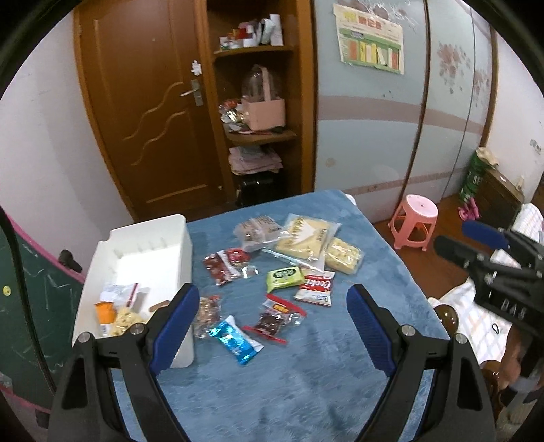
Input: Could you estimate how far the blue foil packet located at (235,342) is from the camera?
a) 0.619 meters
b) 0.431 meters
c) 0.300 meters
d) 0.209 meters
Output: c
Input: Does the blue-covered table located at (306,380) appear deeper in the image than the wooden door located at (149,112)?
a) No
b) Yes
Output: a
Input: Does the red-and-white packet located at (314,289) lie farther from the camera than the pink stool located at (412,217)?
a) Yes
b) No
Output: b
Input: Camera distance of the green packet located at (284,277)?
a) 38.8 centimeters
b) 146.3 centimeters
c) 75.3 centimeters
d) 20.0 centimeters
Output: a
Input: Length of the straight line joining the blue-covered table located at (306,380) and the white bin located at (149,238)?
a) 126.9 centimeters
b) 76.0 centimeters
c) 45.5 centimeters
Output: c
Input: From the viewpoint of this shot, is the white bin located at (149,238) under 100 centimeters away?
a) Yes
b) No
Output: a
